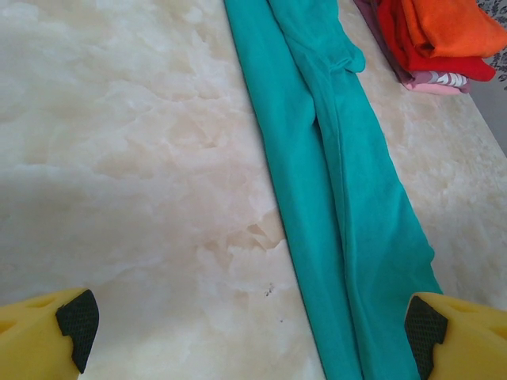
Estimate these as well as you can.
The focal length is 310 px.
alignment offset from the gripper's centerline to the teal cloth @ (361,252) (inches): right 3.6, then down 3.4
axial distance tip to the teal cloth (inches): 5.5
